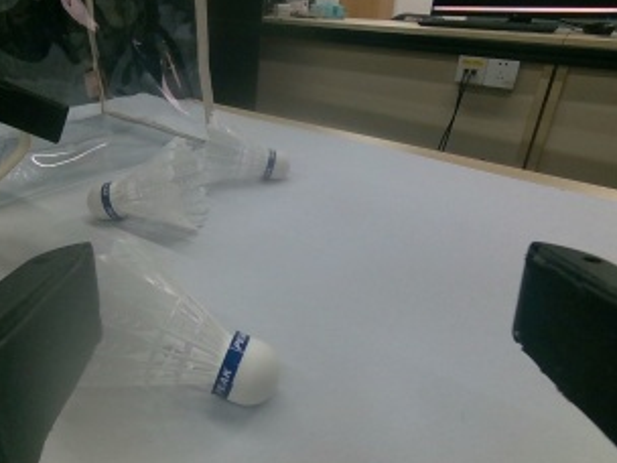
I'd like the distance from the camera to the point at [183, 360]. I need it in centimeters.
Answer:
About 16cm.
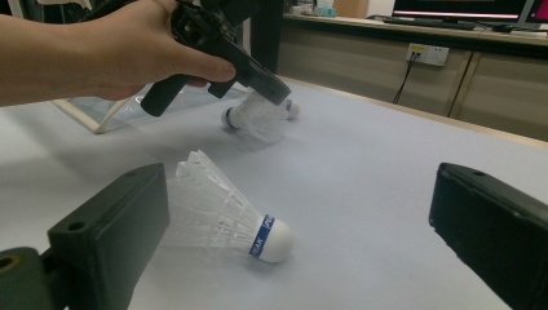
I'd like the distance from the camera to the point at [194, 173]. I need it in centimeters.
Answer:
About 16cm.
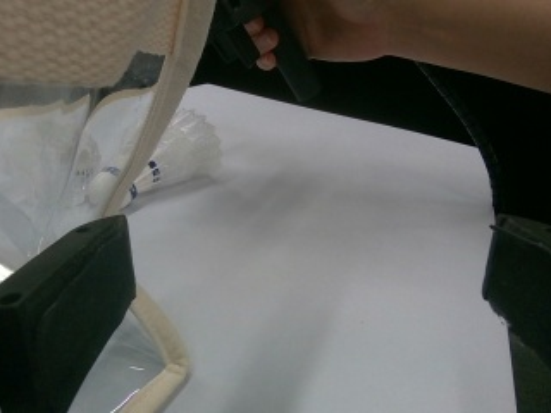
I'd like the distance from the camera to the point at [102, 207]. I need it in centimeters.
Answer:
About 15cm.
